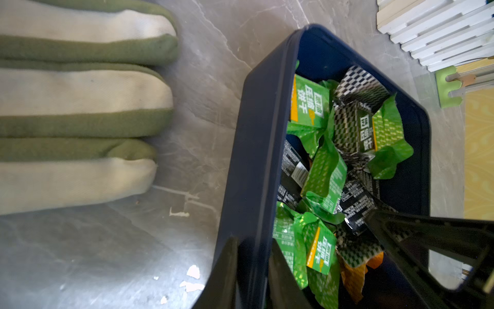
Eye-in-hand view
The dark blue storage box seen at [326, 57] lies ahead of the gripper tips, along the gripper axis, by 3 inches.
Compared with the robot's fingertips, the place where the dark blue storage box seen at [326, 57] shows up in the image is higher.
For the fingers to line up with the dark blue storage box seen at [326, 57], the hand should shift 2 inches right.
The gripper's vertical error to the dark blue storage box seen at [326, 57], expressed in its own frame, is 3 inches up.
